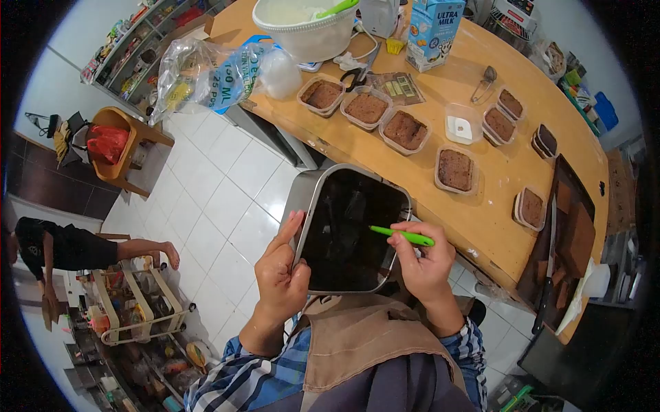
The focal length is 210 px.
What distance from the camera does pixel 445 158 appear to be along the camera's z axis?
0.965 ft

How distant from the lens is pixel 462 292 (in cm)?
90.9

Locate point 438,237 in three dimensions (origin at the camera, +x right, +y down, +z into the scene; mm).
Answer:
(115, 32, 203)

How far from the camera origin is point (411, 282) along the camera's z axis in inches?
8.96

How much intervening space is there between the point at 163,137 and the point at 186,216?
85.0 cm

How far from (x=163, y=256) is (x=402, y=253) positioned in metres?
1.68

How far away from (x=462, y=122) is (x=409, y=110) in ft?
0.40

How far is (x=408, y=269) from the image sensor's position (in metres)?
0.23

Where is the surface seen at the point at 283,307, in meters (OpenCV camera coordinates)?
(-0.055, 0.119, 0.228)

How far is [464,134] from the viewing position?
33.3 centimetres

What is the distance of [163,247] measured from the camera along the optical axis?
3.951ft

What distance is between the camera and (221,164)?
50.69 inches

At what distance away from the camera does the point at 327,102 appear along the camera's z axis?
346 millimetres

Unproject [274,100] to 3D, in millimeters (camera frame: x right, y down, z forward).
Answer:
(-123, -234, 407)

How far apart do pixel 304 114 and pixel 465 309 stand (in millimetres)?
677

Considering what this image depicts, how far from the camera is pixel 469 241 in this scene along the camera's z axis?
1.007 ft

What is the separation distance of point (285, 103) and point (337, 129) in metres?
0.13
